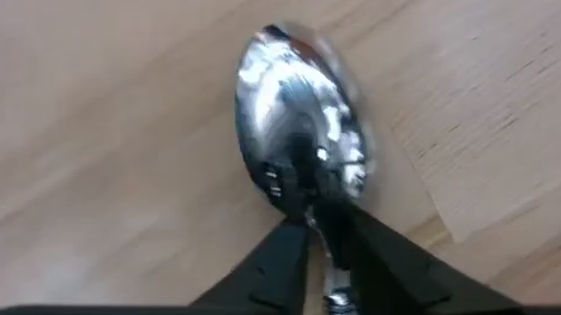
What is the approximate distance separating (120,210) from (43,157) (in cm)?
2.3

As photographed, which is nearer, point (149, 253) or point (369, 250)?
point (369, 250)

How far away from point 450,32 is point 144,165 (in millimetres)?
84

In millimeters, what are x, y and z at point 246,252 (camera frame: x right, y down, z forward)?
(-9, 25, 104)

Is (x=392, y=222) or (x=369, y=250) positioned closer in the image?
(x=369, y=250)

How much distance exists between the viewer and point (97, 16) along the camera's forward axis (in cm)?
9.4

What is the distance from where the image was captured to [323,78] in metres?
0.086

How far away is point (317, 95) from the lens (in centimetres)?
8.6

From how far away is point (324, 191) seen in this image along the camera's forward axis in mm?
89

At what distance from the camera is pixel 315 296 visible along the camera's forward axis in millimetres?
101

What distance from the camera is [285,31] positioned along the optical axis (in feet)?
0.296

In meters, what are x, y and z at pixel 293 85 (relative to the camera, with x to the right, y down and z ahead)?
(0.003, -0.016, 0.086)

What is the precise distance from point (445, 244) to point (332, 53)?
0.194ft

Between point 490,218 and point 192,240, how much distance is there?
8.0cm

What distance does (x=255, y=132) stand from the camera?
0.288 ft

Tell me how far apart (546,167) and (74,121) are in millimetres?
122

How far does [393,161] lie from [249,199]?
3.9 centimetres

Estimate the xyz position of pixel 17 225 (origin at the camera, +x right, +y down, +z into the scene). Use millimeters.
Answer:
(-69, 18, 103)

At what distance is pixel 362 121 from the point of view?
96mm

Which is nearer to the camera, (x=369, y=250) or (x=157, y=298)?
(x=369, y=250)

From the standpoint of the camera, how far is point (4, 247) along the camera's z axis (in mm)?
104
